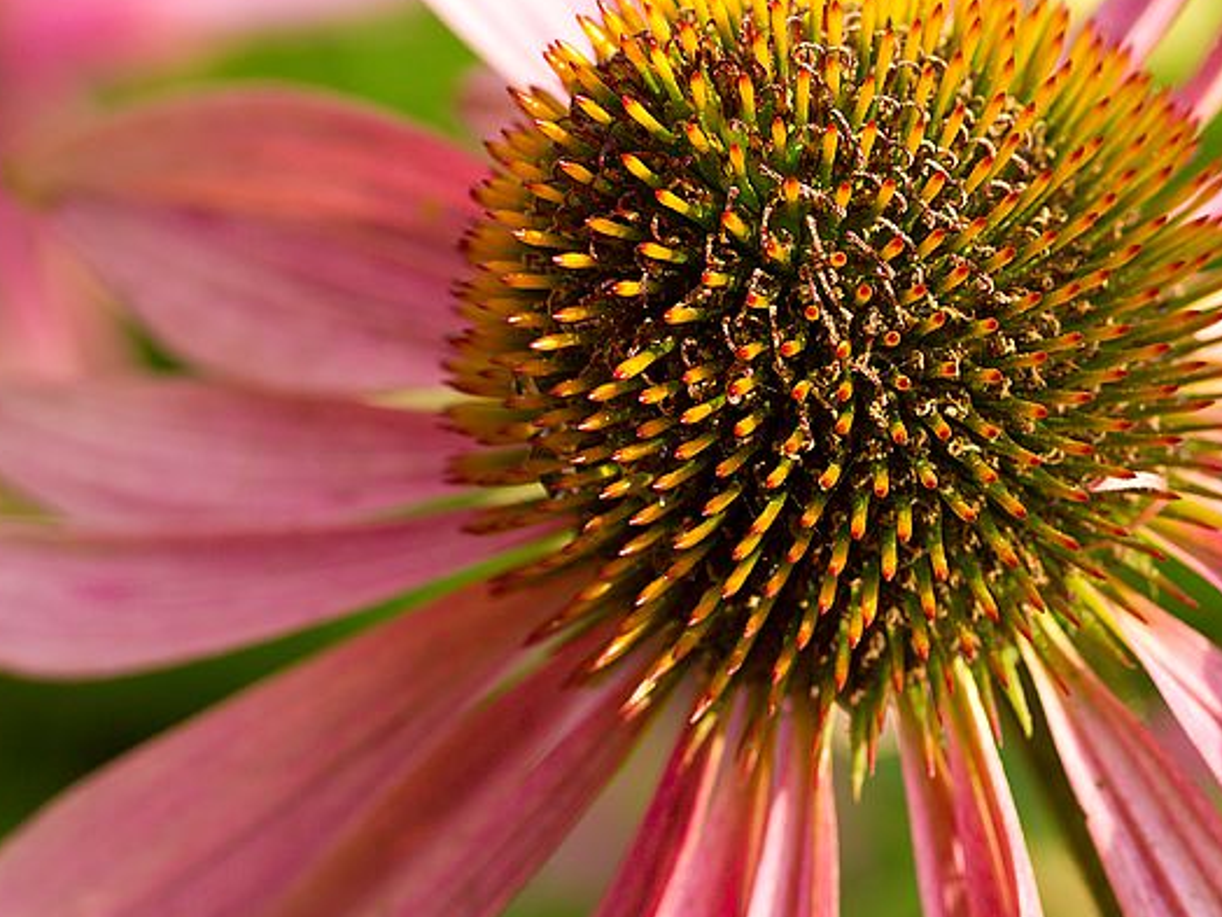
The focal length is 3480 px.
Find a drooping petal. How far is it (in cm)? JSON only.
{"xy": [127, 582], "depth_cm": 15.3}
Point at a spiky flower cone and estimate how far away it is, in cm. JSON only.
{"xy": [843, 320], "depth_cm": 13.9}
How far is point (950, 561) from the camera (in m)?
0.14
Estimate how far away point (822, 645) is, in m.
0.14
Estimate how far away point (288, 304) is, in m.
0.16
